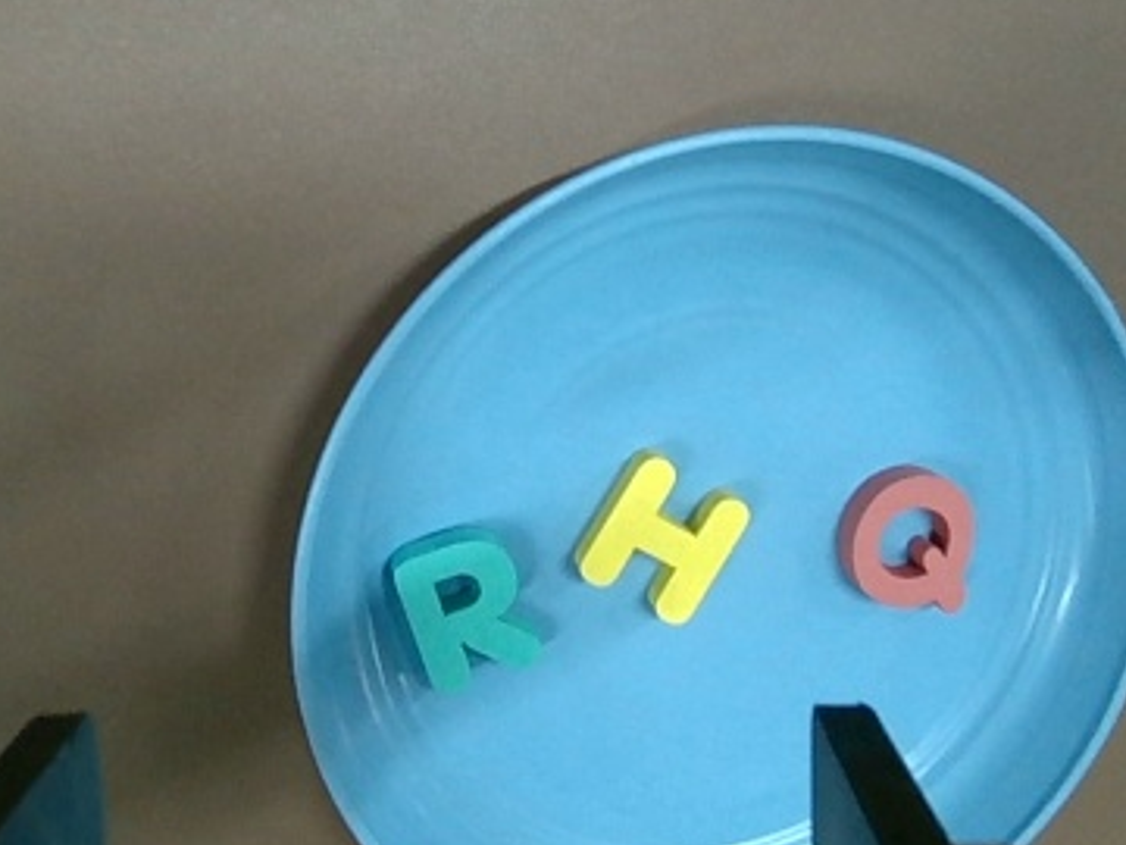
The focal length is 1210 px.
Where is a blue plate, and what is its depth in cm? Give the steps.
Pixel: (846, 311)
Endpoints: (342, 819), (1104, 298)
Span in the image = √((1104 − 342)² + (819 − 298)²) = 923 px
True span ≈ 19.6 cm
Distance from the camera = focal length × true span ÷ span in the image = 1210 × 19.6 ÷ 923 = 25.7 cm
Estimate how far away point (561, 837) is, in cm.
27.8
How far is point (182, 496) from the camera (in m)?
0.253
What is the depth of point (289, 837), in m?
0.272
